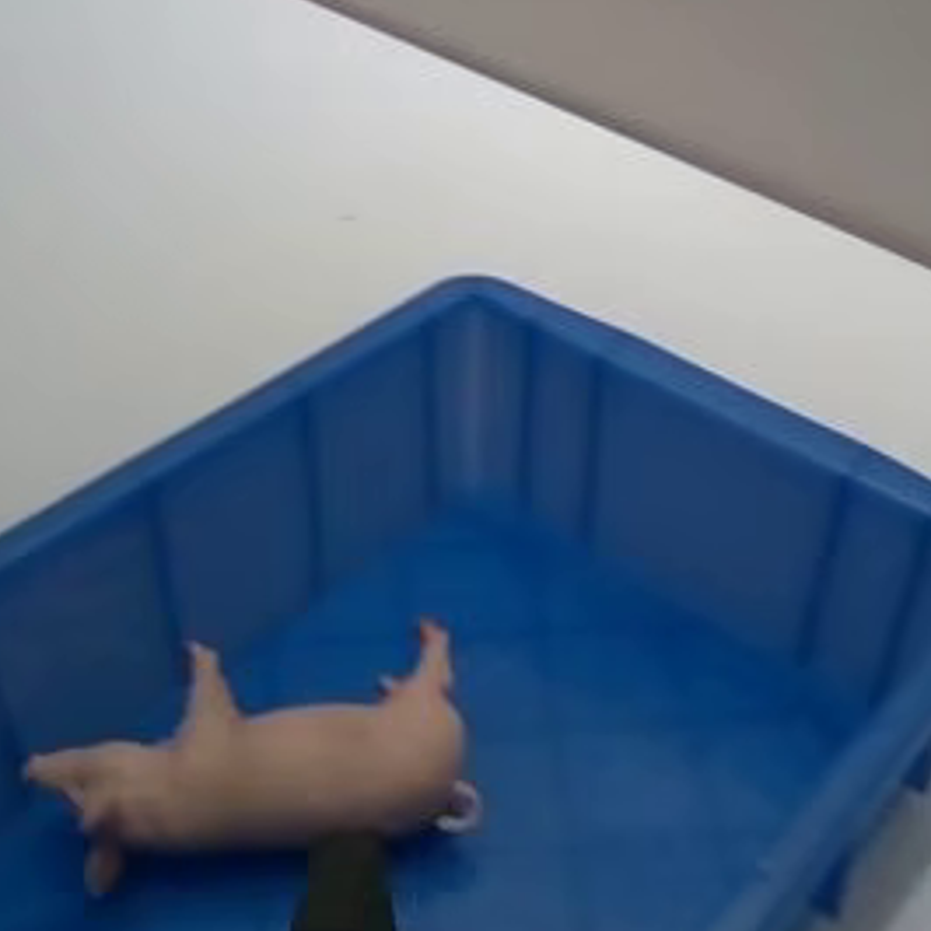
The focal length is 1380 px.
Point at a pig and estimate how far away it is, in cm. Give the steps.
Location: (288, 778)
Opposite edges: (46, 787), (459, 715)
Apparent size = √((459 - 46)² + (787 - 715)²) = 419 px
Actual size ≈ 8.9 cm
Depth = focal length · actual size / apparent size = 1380 · 8.9 / 419 = 29.3 cm
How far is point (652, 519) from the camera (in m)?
0.38
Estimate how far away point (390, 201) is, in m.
0.55
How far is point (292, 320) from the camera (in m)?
0.48
